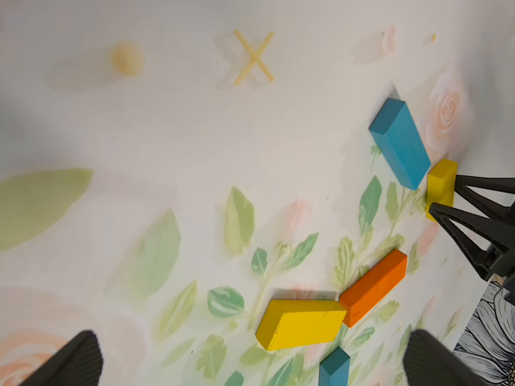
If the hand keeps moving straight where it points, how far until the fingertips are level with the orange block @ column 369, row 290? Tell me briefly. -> I'd say 15.0 centimetres.
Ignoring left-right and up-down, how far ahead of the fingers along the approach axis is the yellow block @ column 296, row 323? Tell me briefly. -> Roughly 9.9 centimetres.
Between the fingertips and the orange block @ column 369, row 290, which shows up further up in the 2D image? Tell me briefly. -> In the 2D image, the orange block @ column 369, row 290 appears further up.
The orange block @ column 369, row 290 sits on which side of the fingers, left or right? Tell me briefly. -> It's right for the orange block @ column 369, row 290.
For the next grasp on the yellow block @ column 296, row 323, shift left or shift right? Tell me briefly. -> That's right.
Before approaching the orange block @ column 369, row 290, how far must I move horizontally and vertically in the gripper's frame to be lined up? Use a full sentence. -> The gripper should go 10.2 centimetres to the right and 13.4 centimetres down.
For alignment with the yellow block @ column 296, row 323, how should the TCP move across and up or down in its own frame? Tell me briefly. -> It's 2.9 centimetres to the right and 11.3 centimetres down.
